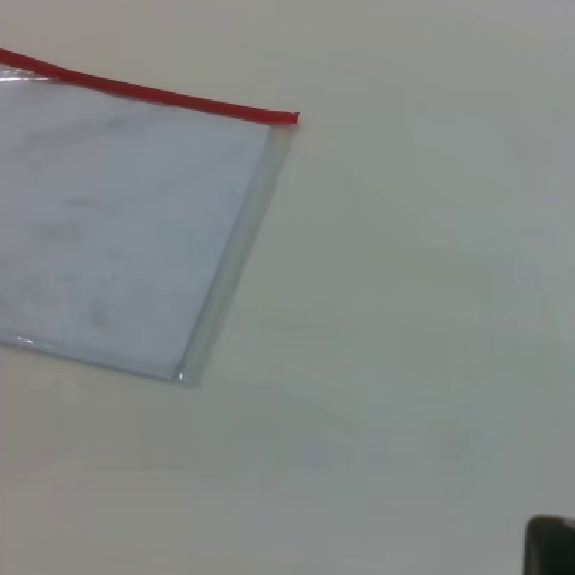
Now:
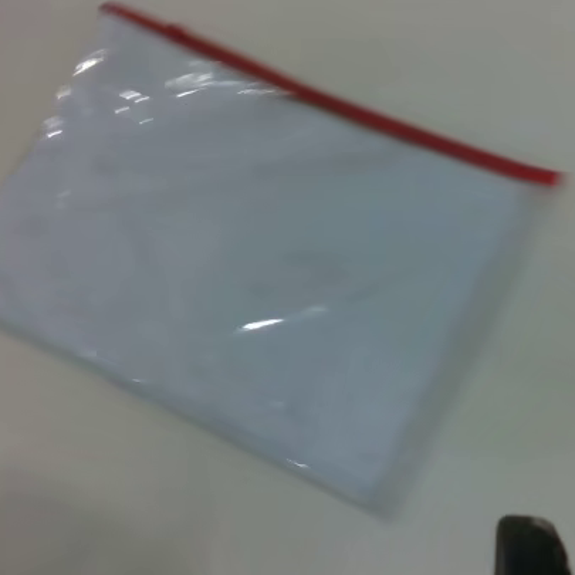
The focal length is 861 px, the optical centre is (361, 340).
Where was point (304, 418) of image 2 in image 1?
[110, 321]
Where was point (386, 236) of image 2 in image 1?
[161, 176]
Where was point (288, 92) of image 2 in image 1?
[53, 77]
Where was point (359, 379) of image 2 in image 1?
[155, 285]
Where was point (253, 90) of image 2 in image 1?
[22, 78]
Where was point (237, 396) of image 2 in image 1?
[46, 314]
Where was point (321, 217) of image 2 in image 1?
[100, 168]
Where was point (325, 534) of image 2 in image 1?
[144, 405]
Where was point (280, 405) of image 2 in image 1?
[87, 315]
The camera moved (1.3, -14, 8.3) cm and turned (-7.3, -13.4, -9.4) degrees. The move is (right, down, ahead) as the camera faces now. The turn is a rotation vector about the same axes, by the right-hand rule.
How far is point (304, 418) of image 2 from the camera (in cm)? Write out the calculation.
Match in image 1: (110, 321)
Lens distortion: small
Without the rotation = (110, 321) rotated by (7.3, 13.4, 9.4) degrees = (331, 190)
Disparity in y = 190 - 418 = -228 px
Pixels from centre = 190 - 340 = -150 px
Depth = (focal length × move down - pixels from centre × move ahead) / disparity = (861 × (-14) - (-150) × 8.3) / (-228) = (-12054 - (-1245)) / (-228) = -10809 / (-228) = 47.4 cm
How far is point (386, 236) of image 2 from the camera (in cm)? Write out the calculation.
Match in image 1: (161, 176)
Lens distortion: small
Without the rotation = (161, 176) rotated by (7.3, 13.4, 9.4) degrees = (401, 49)
Disparity in y = 49 - 236 = -187 px
Pixels from centre = 49 - 340 = -291 px
Depth = (focal length × move down - pixels from centre × move ahead) / disparity = (861 × (-14) - (-291) × 8.3) / (-187) = (-12054 - (-2415.3)) / (-187) = -9638.7 / (-187) = 51.5 cm
